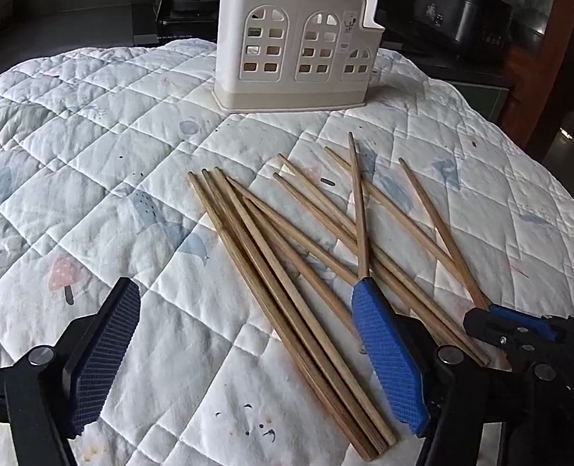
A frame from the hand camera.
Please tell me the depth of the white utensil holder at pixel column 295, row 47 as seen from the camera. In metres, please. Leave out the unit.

0.337

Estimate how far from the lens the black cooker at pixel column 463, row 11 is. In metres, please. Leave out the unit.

0.800

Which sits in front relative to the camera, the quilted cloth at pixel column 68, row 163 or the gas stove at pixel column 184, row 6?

quilted cloth

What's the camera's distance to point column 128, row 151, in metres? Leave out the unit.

0.293

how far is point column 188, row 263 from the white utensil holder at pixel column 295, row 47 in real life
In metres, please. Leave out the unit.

0.252

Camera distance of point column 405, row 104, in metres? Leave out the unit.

0.471

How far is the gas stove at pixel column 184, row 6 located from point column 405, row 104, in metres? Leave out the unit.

0.552

